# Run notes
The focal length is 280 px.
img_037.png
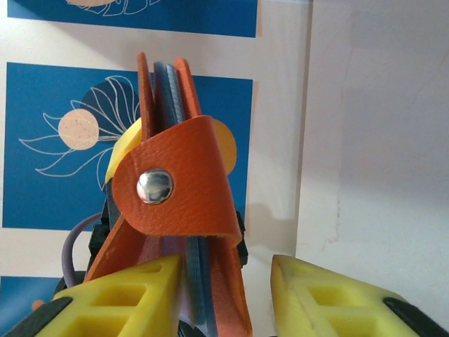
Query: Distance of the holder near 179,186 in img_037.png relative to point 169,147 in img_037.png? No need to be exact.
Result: about 1 cm
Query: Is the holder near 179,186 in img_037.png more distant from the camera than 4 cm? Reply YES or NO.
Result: YES
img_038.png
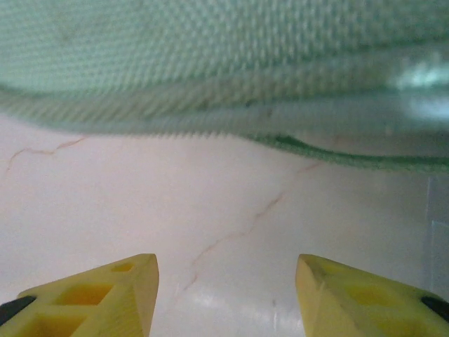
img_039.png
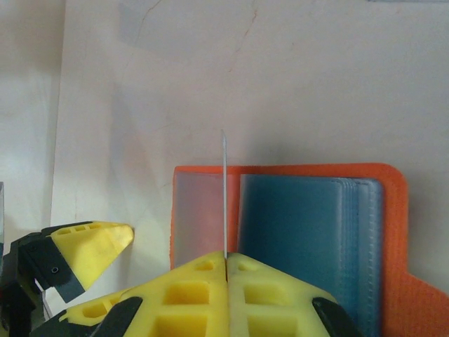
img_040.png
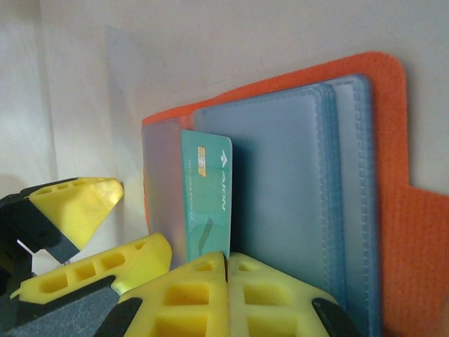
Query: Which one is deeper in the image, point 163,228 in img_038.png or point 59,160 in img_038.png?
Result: point 59,160 in img_038.png
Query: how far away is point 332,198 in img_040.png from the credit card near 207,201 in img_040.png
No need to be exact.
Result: about 5 cm
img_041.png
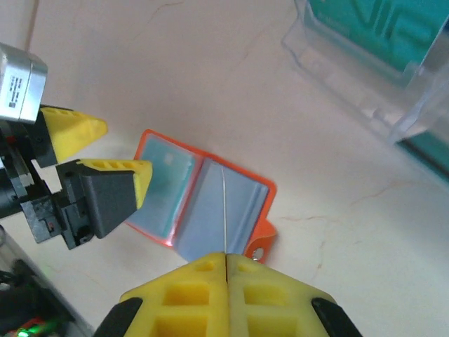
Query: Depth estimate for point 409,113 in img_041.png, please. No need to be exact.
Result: about 17 cm
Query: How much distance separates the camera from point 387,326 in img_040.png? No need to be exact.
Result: about 6 cm
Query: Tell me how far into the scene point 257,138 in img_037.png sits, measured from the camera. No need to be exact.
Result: about 72 cm
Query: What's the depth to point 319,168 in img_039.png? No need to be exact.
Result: about 11 cm
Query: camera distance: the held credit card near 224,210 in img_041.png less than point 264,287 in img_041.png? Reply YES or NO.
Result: NO
